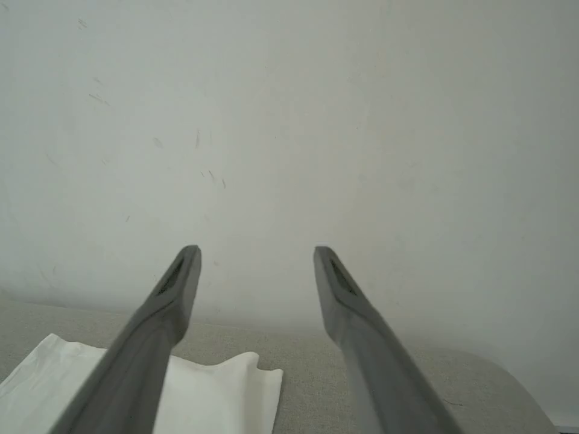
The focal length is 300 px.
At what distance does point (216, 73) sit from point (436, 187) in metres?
0.332

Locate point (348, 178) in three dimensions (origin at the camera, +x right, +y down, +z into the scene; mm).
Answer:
(82, -55, 426)

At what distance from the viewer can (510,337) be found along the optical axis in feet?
1.738

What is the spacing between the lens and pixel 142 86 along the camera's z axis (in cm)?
38.6

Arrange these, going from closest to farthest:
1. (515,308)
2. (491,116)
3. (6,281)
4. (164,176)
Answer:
(491,116) → (164,176) → (515,308) → (6,281)

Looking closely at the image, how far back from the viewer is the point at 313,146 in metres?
0.408

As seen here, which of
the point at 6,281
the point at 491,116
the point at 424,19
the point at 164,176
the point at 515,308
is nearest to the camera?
the point at 424,19

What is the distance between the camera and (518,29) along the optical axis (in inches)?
13.26

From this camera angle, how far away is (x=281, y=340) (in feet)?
1.399

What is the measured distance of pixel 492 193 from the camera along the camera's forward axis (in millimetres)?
422

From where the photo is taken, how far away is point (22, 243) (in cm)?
53.6

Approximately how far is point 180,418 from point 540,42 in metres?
0.565

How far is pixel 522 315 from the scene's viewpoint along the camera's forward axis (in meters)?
0.509

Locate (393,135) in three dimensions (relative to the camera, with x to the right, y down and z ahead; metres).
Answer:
(0.134, -0.106, 0.395)

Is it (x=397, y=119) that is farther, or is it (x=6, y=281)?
(x=6, y=281)

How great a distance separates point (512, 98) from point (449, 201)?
0.142 m

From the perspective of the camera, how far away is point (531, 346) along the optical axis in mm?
536

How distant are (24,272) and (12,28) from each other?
1.568 feet

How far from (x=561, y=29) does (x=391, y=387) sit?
17.96 inches

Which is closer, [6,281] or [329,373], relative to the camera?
[329,373]

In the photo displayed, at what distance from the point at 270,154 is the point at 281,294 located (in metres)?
0.255

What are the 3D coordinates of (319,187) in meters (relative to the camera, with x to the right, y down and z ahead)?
(0.043, -0.042, 0.434)
